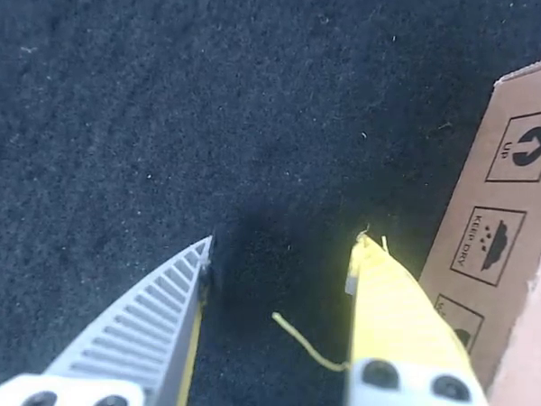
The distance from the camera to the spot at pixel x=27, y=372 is thirteen centimetres.
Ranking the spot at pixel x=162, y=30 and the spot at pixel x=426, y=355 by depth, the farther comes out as the spot at pixel x=162, y=30.
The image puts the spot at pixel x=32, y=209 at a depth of thirteen centimetres.
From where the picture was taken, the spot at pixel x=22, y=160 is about thirteen centimetres away.
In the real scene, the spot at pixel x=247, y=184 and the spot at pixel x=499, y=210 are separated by eight centimetres, point to point.
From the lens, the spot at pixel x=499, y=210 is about twelve centimetres away.
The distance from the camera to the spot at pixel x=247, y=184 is fourteen centimetres.
